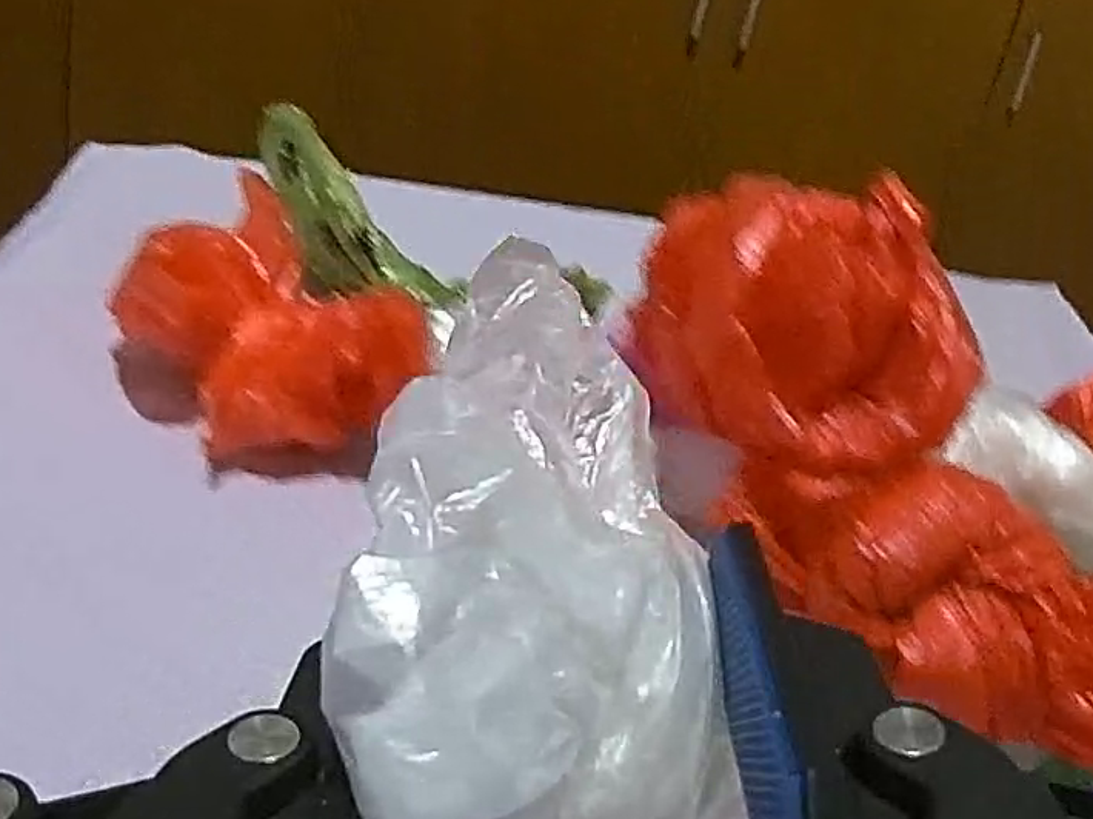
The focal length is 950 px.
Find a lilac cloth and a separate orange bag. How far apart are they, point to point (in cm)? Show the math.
Lilac cloth: pixel (6, 570), depth: about 22.0 cm
Separate orange bag: pixel (802, 327), depth: about 21.4 cm
Offset in the image plane: about 22.1 cm
Depth offset = 22.0 - 21.4 = 0.6 cm
Total distance = sqrt(offset in the image plane^2 + depth offset^2) = sqrt(22.1^2 + 0.6^2) = 22.1 cm
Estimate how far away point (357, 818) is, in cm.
6.9
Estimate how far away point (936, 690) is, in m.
0.187
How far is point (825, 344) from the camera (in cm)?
21.2
